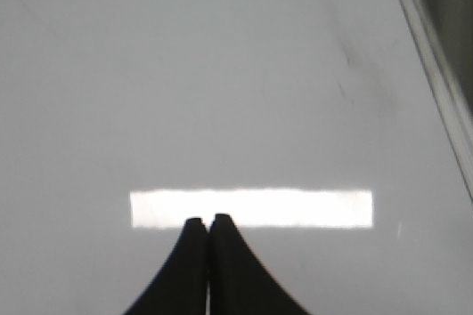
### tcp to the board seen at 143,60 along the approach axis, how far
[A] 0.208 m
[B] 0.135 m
A

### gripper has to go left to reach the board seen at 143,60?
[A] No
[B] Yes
B

